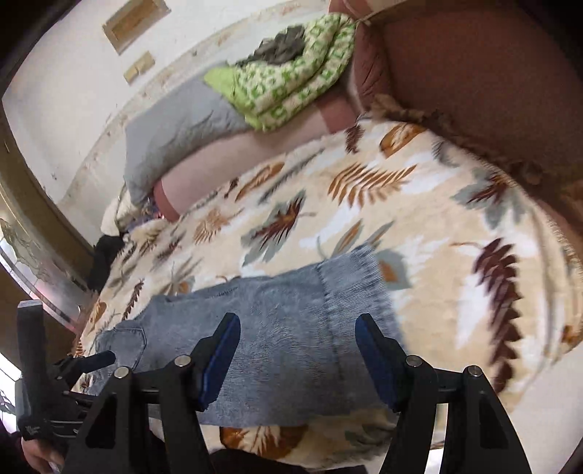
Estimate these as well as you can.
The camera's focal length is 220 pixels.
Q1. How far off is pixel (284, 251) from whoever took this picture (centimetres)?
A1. Depth: 34.8 cm.

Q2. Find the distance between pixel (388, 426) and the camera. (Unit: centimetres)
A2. 14.3 cm.

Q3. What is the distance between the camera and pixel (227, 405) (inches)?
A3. Somewhere near 7.9 in.

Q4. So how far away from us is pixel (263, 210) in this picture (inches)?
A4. 18.2 in.

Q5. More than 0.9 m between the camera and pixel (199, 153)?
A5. No.

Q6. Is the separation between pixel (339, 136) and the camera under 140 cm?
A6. Yes.

